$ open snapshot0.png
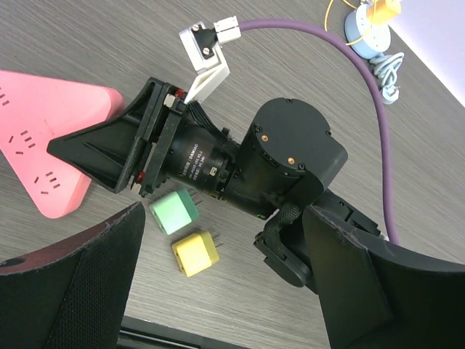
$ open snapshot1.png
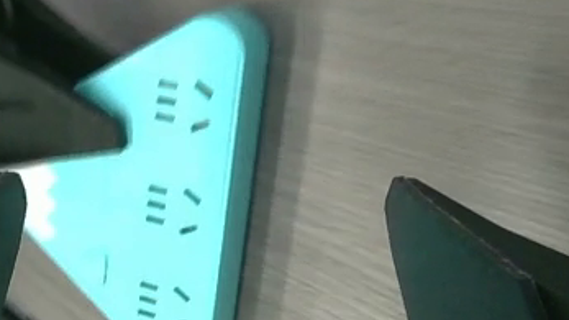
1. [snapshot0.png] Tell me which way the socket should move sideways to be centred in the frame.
right
